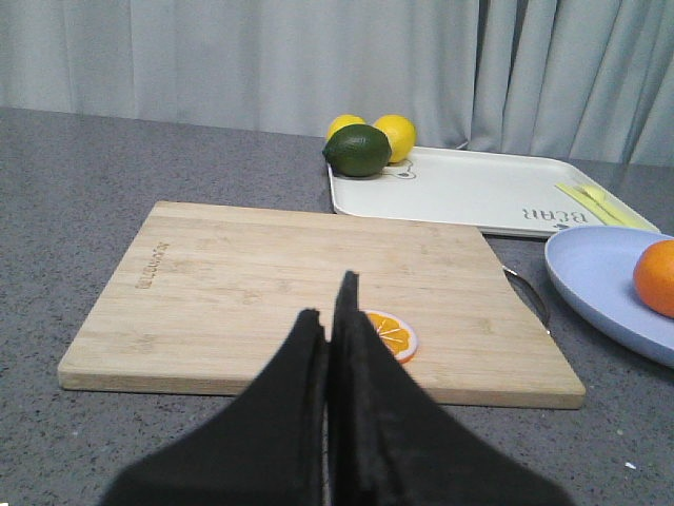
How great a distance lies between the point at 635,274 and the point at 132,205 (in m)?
0.489

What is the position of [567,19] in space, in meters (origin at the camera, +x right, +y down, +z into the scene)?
(0.344, -0.315, 0.782)

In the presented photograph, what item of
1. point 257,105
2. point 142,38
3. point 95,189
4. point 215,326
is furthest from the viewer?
point 257,105

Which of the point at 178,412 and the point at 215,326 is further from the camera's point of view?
the point at 215,326

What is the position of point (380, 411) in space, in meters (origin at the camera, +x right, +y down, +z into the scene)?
(0.006, 0.027, 0.076)

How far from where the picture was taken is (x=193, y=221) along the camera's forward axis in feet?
1.590

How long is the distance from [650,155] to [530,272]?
0.547m

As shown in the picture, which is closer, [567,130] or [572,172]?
[572,172]

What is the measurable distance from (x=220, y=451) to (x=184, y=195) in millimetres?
539

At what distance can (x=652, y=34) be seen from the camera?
80.4cm

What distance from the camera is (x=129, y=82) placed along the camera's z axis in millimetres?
774

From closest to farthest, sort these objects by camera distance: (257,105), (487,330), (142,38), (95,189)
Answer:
(487,330), (95,189), (142,38), (257,105)

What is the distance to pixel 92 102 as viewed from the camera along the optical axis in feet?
2.573

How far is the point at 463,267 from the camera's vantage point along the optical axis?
0.465 metres

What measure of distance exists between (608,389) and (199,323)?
0.947 feet

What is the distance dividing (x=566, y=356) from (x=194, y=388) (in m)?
0.270

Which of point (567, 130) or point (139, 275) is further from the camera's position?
point (567, 130)

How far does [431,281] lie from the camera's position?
0.437 meters

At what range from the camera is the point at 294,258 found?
44.5cm

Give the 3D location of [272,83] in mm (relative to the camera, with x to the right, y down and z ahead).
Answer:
(-101, -224, 797)

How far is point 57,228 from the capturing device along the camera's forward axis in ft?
1.578

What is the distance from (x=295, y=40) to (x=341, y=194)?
28.7cm

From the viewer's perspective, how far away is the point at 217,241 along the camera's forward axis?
1.496 ft
